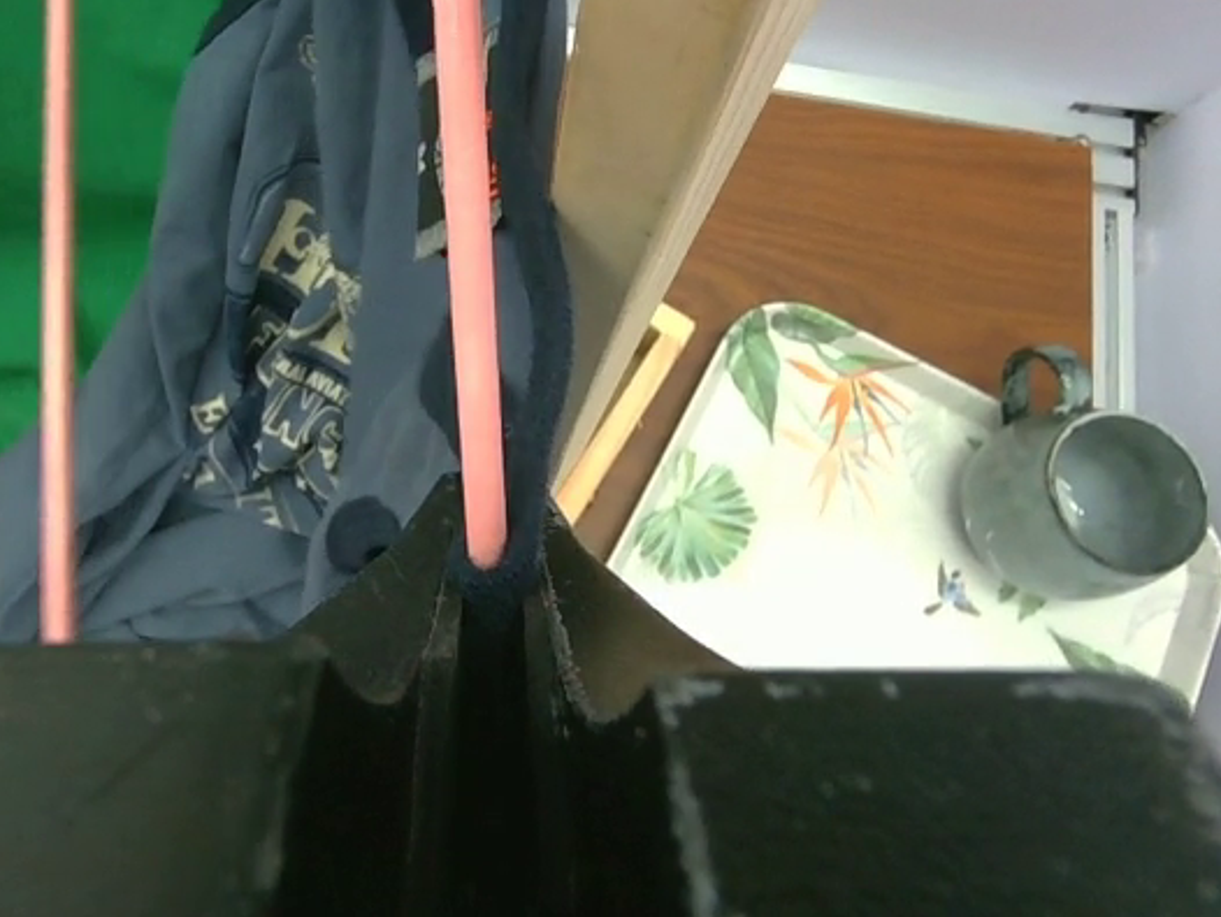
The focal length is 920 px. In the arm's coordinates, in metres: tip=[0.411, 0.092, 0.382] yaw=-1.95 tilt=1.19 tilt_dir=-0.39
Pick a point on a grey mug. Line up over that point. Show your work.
Grey mug: at (1082, 497)
Going straight down, the gripper lands at: (492, 493)
Offset right in the picture: about 0.298 m
Offset up in the picture: about 0.056 m
Picture right, in the arm's axes = (cos(yaw), sin(yaw)) = (cos(-1.95), sin(-1.95)) = (-0.370, -0.929)
Picture up, in the arm's axes = (-sin(yaw), cos(yaw)) = (0.929, -0.370)
Move = offset right * picture right + offset up * picture up = 0.298 * (-0.370, -0.929) + 0.056 * (0.929, -0.370) = (-0.058, -0.298) m
Goal = tip + move = (0.411, 0.092) + (-0.058, -0.298) = (0.353, -0.206) m
Length of the move = sqrt((-0.058)^2 + (-0.298)^2) = 0.304 m
Lined up already (within 0.02 m)? 0.304 >= 0.02, so no
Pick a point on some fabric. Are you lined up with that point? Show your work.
Fabric: at (254, 414)
Going straight down, the gripper lands at: (492, 493)
Offset right in the picture: about -0.106 m
Offset up in the picture: about 0.084 m
Picture right, in the arm's axes = (cos(yaw), sin(yaw)) = (cos(-1.95), sin(-1.95)) = (-0.370, -0.929)
Picture up, in the arm's axes = (-sin(yaw), cos(yaw)) = (0.929, -0.370)
Move = offset right * picture right + offset up * picture up = -0.106 * (-0.370, -0.929) + 0.084 * (0.929, -0.370) = (0.117, 0.067) m
Goal = tip + move = (0.411, 0.092) + (0.117, 0.067) = (0.528, 0.159) m
Length of the move = sqrt(0.117^2 + 0.067^2) = 0.135 m
Lined up (within 0.02 m)? 0.135 >= 0.02, so no
